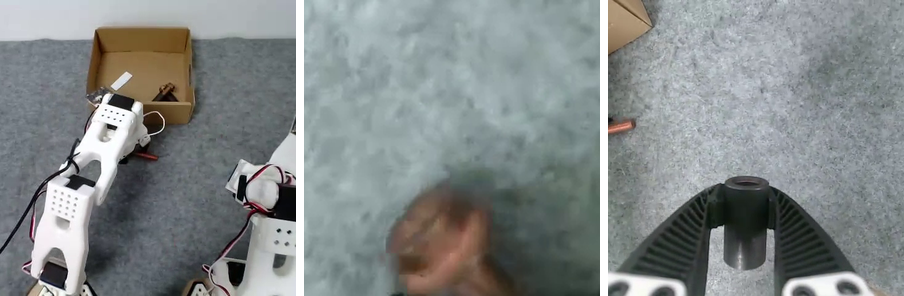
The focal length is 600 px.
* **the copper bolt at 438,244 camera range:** 10 centimetres
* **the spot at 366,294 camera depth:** 12 centimetres
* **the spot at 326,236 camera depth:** 11 centimetres
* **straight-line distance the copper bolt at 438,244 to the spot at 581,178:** 3 centimetres
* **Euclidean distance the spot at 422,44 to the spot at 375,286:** 5 centimetres
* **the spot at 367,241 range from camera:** 11 centimetres
